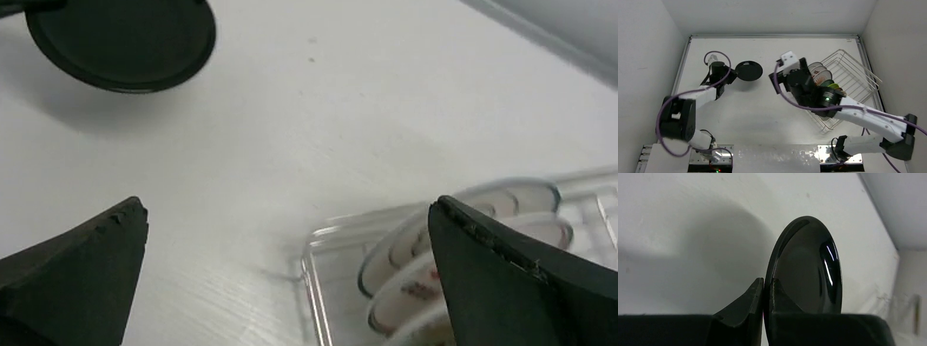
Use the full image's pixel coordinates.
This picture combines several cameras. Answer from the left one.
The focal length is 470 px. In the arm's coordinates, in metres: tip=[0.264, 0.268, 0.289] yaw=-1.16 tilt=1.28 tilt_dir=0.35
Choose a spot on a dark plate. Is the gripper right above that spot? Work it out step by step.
Dark plate: at (122, 19)
Going straight down, the gripper lands at: (224, 298)
Gap right in the image: about -0.106 m
Gap up in the image: about 0.220 m
Image right, in the arm's axes = (cos(yaw), sin(yaw)) = (cos(-1.16), sin(-1.16)) = (0.399, -0.917)
Image up, in the arm's axes = (-sin(yaw), cos(yaw)) = (0.917, 0.399)
Move = gap right * image right + gap up * image up = -0.106 * (0.399, -0.917) + 0.220 * (0.917, 0.399) = (0.159, 0.185) m
New position = tip + move = (0.264, 0.268) + (0.159, 0.185) = (0.423, 0.453) m
Distance to move = sqrt(0.159^2 + 0.185^2) = 0.244 m
Lined up (within 0.02 m)? 0.244 >= 0.02, so no
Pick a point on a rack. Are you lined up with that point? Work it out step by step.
Rack: at (316, 300)
Going straight down, the gripper lands at: (224, 298)
Gap right in the image: about 0.086 m
Gap up in the image: about -0.001 m
Image right, in the arm's axes = (cos(yaw), sin(yaw)) = (cos(-1.16), sin(-1.16)) = (0.399, -0.917)
Image up, in the arm's axes = (-sin(yaw), cos(yaw)) = (0.917, 0.399)
Move = gap right * image right + gap up * image up = 0.086 * (0.399, -0.917) + (-0.001) * (0.917, 0.399) = (0.033, -0.079) m
New position = tip + move = (0.264, 0.268) + (0.033, -0.079) = (0.297, 0.189) m
Distance to move = sqrt(0.033^2 + (-0.079)^2) = 0.086 m
Lined up (within 0.02 m)? 0.086 >= 0.02, so no
